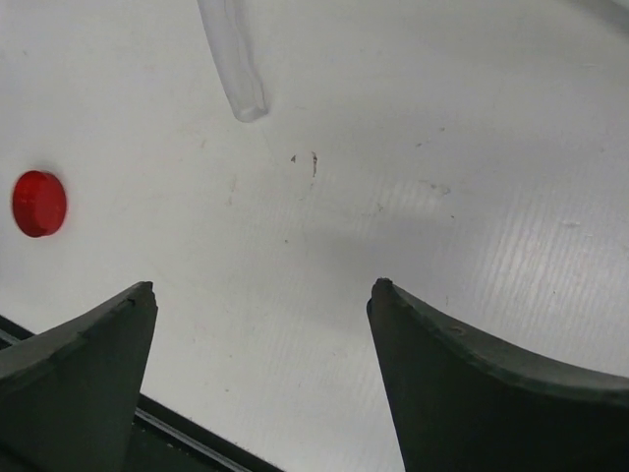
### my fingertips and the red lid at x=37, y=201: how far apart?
35.2 centimeters.

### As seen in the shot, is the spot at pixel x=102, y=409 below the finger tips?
Yes.

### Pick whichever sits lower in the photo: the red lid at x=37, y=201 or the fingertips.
The fingertips.

